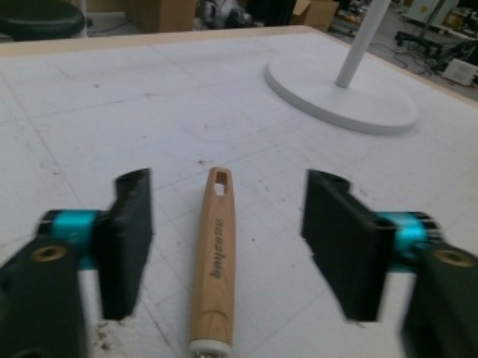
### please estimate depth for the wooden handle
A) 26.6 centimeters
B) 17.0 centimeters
B)

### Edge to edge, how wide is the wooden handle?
2.1 centimeters

